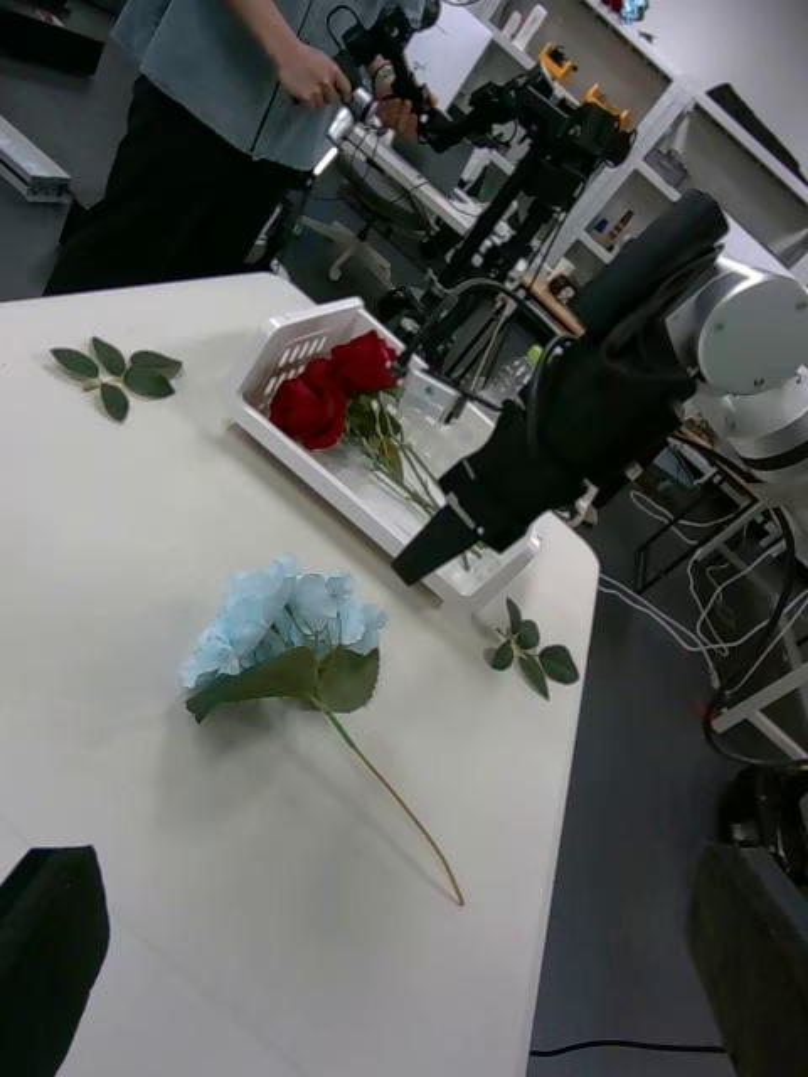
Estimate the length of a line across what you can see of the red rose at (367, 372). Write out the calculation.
Actual span ≈ 6.3 cm
Endpoints: (353, 340), (376, 390)
Span in the image = sqrt((376 - 353)^2 + (390 - 340)^2) = 55 px
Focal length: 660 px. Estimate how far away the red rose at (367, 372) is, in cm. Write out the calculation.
Depth = focal length * actual span / span in the image = 660 * 6.3 / 55 = 75.6 cm
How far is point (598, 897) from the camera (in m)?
1.638
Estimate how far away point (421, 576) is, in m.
0.439
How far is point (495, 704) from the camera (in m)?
0.671
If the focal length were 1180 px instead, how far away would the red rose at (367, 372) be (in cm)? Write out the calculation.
Depth = focal length * actual span / span in the image = 1180 * 6.3 / 55 = 135.2 cm
